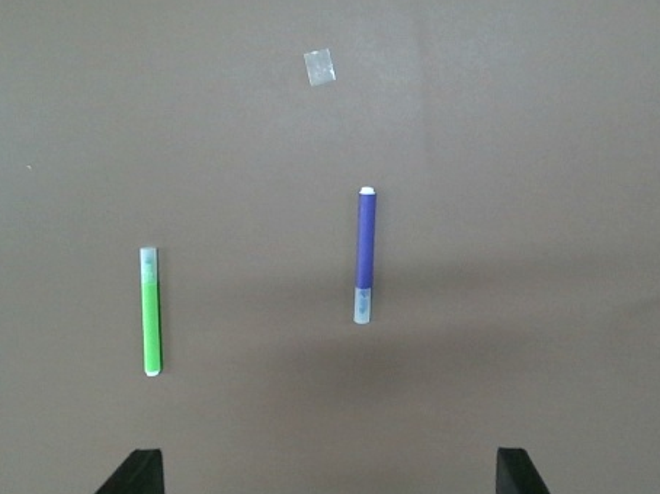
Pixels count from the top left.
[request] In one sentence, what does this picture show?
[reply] It shows a view from above of a couple of markers and a small shiny patch on a plain surface, with my gripper tips at the bottom.
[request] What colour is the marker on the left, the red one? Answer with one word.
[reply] Green
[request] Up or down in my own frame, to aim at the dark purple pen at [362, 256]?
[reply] up
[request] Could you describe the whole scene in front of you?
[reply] Two markers, one green and one purple-blue, lie apart on a plain grey-brown surface. A small, shiny, clear-looking square sits near the top, and soft shadows fall across the surface. The dark tips of my gripper show at the bottom edge.
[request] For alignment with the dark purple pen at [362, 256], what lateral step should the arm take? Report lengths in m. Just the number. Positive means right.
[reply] +0.006
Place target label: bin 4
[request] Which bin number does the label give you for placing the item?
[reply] Bin 4
